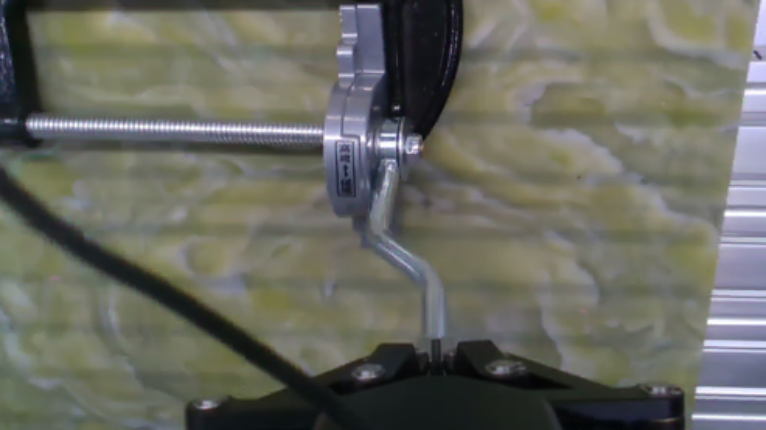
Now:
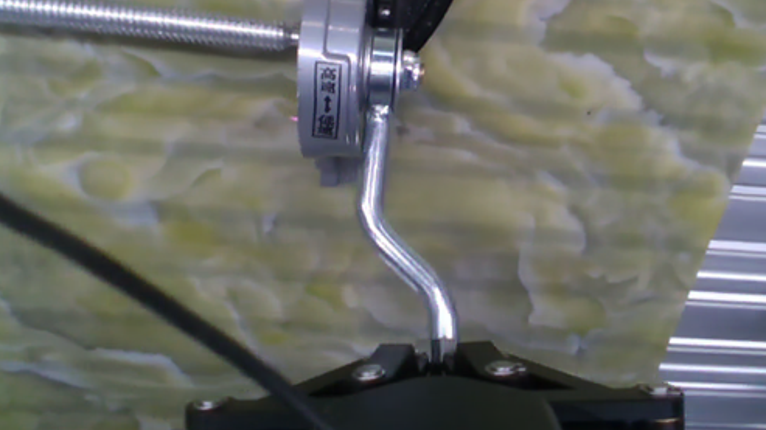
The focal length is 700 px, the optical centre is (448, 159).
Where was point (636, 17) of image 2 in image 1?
[601, 97]
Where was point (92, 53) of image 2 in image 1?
[195, 160]
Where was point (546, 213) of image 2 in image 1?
[558, 268]
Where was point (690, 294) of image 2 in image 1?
[707, 341]
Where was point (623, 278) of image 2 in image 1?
[640, 327]
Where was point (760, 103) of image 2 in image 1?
[726, 159]
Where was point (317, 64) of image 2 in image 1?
[337, 142]
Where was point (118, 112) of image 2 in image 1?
[214, 204]
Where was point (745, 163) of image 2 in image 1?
[734, 214]
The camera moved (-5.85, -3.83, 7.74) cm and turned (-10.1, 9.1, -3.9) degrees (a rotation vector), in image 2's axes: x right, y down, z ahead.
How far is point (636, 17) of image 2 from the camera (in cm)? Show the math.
Match in image 1: (601, 97)
Lens distortion: small
With the camera's turn undone = (601, 97) rotated by (10.1, -9.1, 3.9) degrees = (498, -21)
Parallax in x = 498 − 636 = -138 px
Pixels from centre = 498 − 448 = 50 px
Depth = (focal length × move right − pixels from centre × move ahead) / parallax = (700 × (-5.85) − 50 × 7.74) / (-138) = (-4095 − 387) / (-138) = -4482 / (-138) = 32.5 cm
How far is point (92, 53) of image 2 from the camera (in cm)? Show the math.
Match in image 1: (195, 160)
Lens distortion: small
With the camera's turn undone = (195, 160) rotated by (10.1, -9.1, 3.9) degrees = (59, 7)
Parallax in y = 7 − 53 = -46 px
Pixels from centre = 7 − 159 = -152 px
Depth = (focal length × move down − pixels from centre × move ahead) / parallax = (700 × (-3.83) − (-152) × 7.74) / (-46) = (-2681 − (-1176.48)) / (-46) = -1504.52 / (-46) = 32.7 cm
